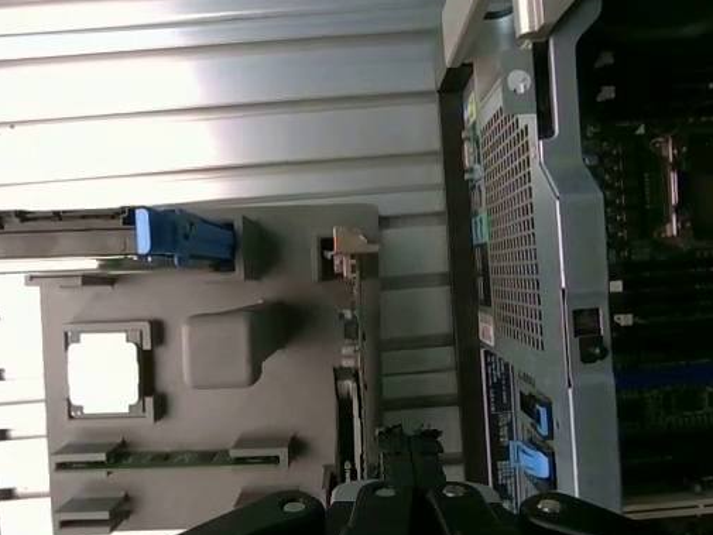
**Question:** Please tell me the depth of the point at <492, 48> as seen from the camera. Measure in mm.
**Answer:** About 287 mm.

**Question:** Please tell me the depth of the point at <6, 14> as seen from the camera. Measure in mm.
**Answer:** About 375 mm.

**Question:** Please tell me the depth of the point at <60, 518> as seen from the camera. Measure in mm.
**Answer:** About 337 mm.

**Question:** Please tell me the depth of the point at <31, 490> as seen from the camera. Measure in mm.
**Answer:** About 371 mm.

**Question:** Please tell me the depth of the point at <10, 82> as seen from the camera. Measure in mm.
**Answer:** About 375 mm.

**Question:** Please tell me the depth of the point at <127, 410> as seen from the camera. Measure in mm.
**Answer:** About 347 mm.

